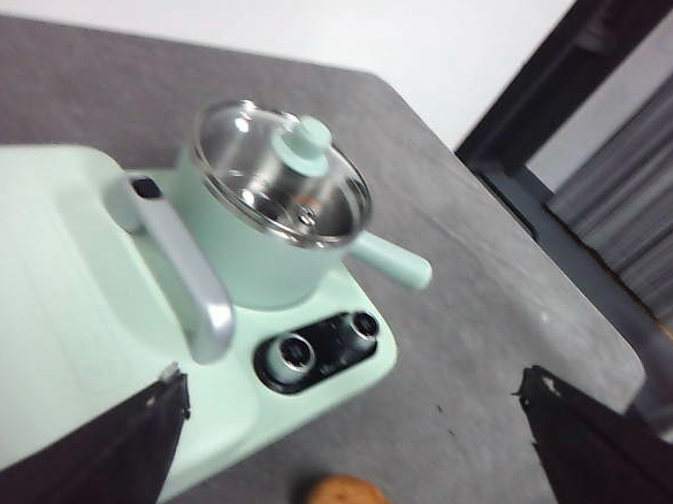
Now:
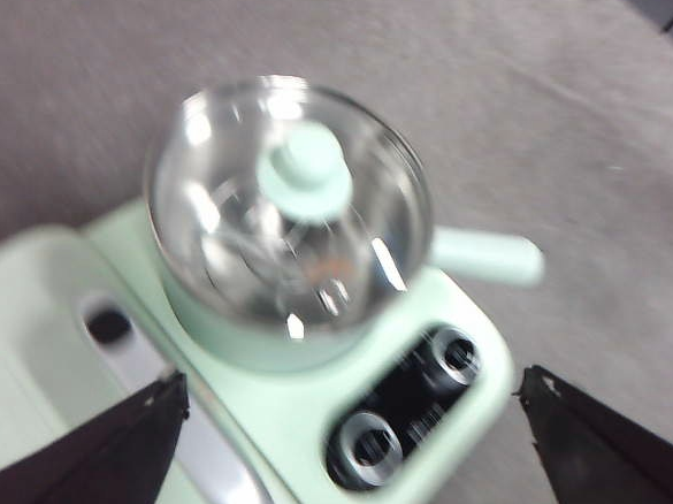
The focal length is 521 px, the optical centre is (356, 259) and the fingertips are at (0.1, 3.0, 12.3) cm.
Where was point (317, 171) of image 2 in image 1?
[316, 141]
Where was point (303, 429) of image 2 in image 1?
[241, 338]
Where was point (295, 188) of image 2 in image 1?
[295, 153]
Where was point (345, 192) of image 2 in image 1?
[324, 169]
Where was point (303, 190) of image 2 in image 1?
[299, 156]
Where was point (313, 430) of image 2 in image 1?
[248, 341]
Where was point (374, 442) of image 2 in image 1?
[299, 352]
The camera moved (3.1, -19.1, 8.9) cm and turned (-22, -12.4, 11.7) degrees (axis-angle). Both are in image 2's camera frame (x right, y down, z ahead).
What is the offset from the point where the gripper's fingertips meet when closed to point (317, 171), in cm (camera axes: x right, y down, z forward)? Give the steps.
Match in image 1: (316, 141)
Lens distortion: small
With the camera's turn undone = (316, 141) rotated by (22, 12.4, -11.7) degrees = (382, -101)
Disparity in y = -101 - 171 = -272 px
Pixels from centre = -101 - 259 = -360 px
Depth = (focal length * move down - pixels from centre * move ahead) / disparity = (521 * (-19.1) - (-360) * 8.9) / (-272) = (-9951.1 - (-3204)) / (-272) = -6747.1 / (-272) = 24.8 cm
Right of the camera = (x - centre x) * depth / focal length = (317 - 356) * 24.8 / 521 = -1.9 cm
Down from the camera = (y - centre y) * depth / focal length = (171 - 259) * 24.8 / 521 = -4.2 cm
Offset = (right, down, depth) - fingertips = (-1.9, -4.2, 24.8) - (0.1, 3.0, 12.3) = (-2.0, -7.2, 12.5) cm
Would the fingertips close on that exact spot? no
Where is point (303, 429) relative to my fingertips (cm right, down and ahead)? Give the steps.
Match in image 1: (241, 338)
Lens distortion: small
With the camera's turn undone = (241, 338) rotated by (22, 12.4, -11.7) degrees = (353, 146)
Disparity in y = 146 - 429 = -283 px
Pixels from centre = 146 - 259 = -113 px
Depth = (focal length * move down - pixels from centre * move ahead) / disparity = (521 * (-19.1) - (-113) * 8.9) / (-283) = (-9951.1 - (-1005.7)) / (-283) = -8945.4 / (-283) = 31.6 cm
Right of the camera = (x - centre x) * depth / focal length = (303 - 356) * 31.6 / 521 = -3.2 cm
Down from the camera = (y - centre y) * depth / focal length = (429 - 259) * 31.6 / 521 = 10.3 cm
Offset = (right, down, depth) - fingertips = (-3.2, 10.3, 31.6) - (0.1, 3.0, 12.3) = (-3.3, 7.3, 19.3) cm
Would the fingertips close on that exact spot? no
